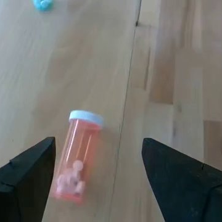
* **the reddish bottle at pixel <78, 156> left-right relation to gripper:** left
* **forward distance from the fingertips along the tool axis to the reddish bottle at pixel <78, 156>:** 4.3 centimetres
